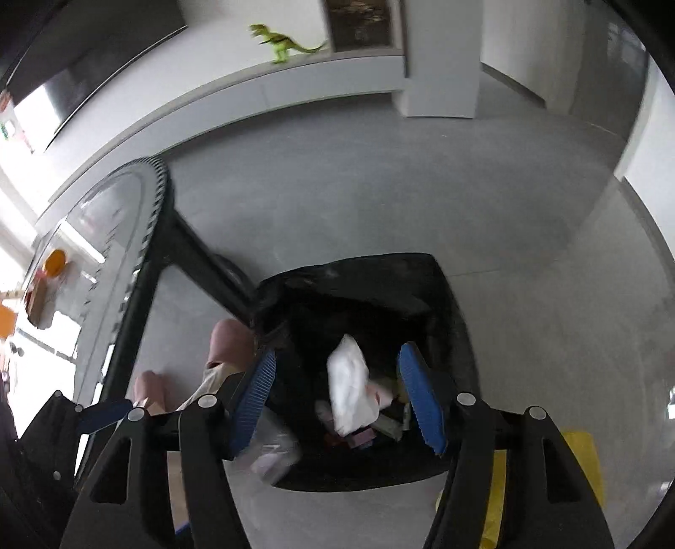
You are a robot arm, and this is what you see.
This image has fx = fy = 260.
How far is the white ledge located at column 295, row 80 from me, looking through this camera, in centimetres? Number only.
88.7
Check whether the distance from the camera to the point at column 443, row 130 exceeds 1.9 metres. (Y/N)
N.
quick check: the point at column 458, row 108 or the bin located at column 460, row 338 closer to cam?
bin located at column 460, row 338
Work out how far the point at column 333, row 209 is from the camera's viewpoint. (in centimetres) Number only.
82.9
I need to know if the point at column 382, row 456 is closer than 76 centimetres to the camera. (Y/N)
Y.
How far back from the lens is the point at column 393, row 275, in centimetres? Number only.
41.6
